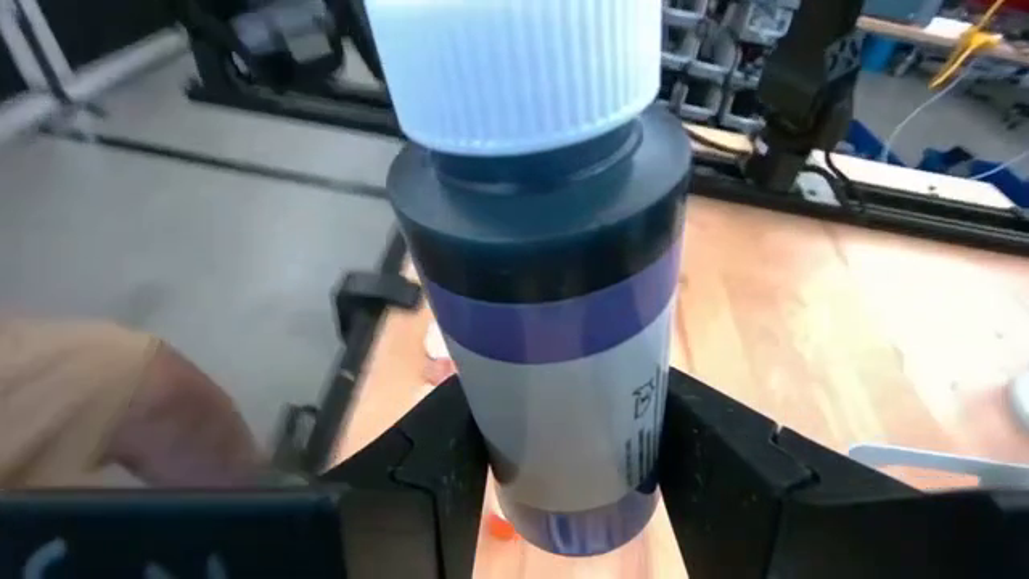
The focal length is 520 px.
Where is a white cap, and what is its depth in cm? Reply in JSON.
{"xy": [520, 74], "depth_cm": 4.5}
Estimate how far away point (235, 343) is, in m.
1.35
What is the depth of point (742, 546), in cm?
6.8
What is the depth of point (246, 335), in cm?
137.4
